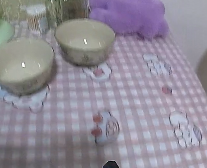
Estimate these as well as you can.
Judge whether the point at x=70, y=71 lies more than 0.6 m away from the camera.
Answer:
No.
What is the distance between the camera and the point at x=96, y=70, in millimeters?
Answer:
415 mm.
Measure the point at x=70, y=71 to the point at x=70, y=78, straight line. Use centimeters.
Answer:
2.1 cm.
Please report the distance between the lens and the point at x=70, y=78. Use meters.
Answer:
0.390 m.
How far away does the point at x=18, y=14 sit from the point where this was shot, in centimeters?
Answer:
54.4 cm.
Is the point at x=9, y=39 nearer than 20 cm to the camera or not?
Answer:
No.
